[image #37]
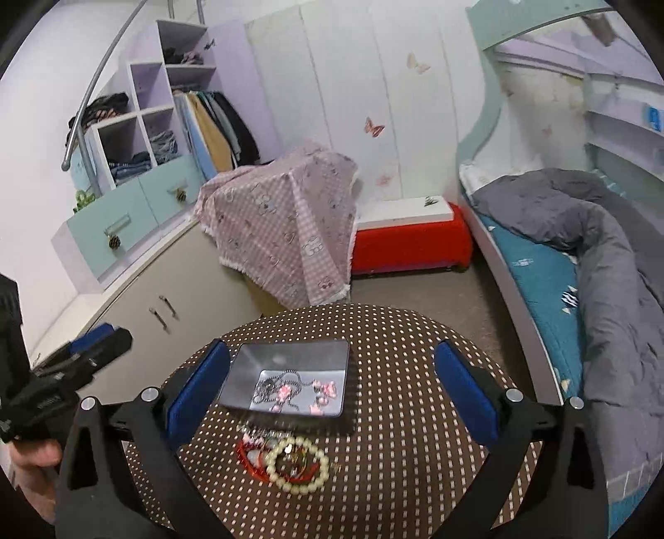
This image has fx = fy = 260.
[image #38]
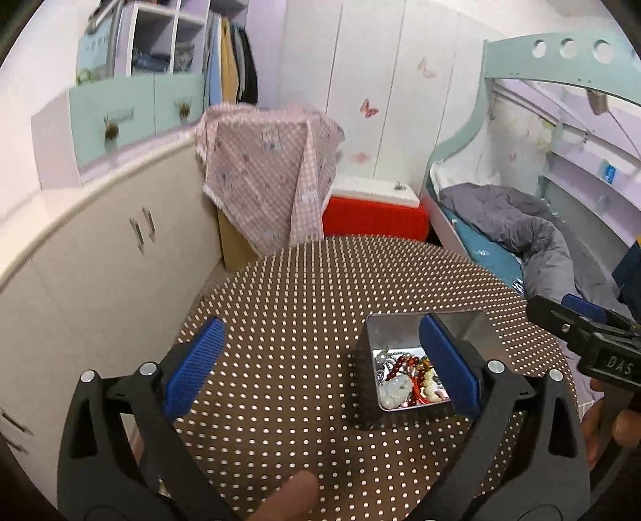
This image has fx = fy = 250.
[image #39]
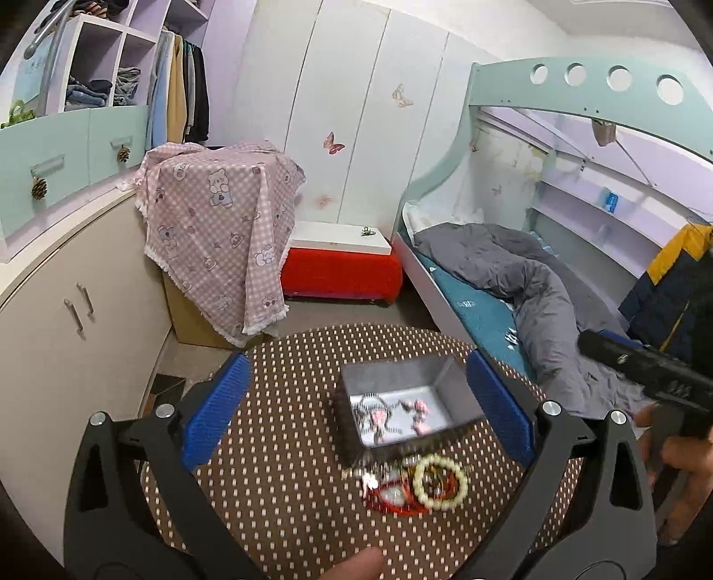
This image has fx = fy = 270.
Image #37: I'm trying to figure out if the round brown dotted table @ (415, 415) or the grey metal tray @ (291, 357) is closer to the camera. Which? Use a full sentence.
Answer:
Depth-wise, of the round brown dotted table @ (415, 415) and the grey metal tray @ (291, 357), the nearer is the round brown dotted table.
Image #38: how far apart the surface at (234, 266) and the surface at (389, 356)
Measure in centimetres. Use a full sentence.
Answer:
The segment joining the surface at (234, 266) and the surface at (389, 356) has a length of 117.6 cm.
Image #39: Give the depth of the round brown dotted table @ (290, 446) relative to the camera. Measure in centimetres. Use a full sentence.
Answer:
The round brown dotted table @ (290, 446) lies at roughly 23.5 cm from the camera.
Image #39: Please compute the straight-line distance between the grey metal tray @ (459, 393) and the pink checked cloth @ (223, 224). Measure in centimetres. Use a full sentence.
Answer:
The vector from the grey metal tray @ (459, 393) to the pink checked cloth @ (223, 224) has a length of 85.3 cm.
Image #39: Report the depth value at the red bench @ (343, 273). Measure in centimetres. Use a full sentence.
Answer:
The image puts the red bench @ (343, 273) at a depth of 148.1 cm.
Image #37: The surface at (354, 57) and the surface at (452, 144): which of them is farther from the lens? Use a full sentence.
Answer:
Between the surface at (452, 144) and the surface at (354, 57), the one that lies farther from the camera is the surface at (452, 144).
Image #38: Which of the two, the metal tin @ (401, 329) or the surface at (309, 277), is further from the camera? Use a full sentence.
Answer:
Comparing the surface at (309, 277) and the metal tin @ (401, 329), the more distant object is the surface at (309, 277).
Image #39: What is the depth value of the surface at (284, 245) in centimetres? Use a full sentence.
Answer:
The camera's distance to the surface at (284, 245) comes out to 131.1 cm.
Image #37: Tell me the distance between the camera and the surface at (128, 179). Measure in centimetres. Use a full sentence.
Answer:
In camera coordinates, the surface at (128, 179) has a depth of 72.4 cm.
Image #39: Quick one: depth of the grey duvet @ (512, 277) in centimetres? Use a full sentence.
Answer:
The grey duvet @ (512, 277) appears at a camera distance of 110.1 cm.
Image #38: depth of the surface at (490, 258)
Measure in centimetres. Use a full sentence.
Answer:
Along the camera's viewing axis, the surface at (490, 258) is 93.3 cm out.
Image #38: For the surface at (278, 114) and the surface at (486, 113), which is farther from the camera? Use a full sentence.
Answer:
Of the surface at (278, 114) and the surface at (486, 113), the camera is farther from the surface at (486, 113).
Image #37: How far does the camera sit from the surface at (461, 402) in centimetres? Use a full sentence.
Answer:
The surface at (461, 402) lies at roughly 7.7 cm from the camera.
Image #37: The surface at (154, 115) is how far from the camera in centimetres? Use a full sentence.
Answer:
The surface at (154, 115) lies at roughly 81.7 cm from the camera.
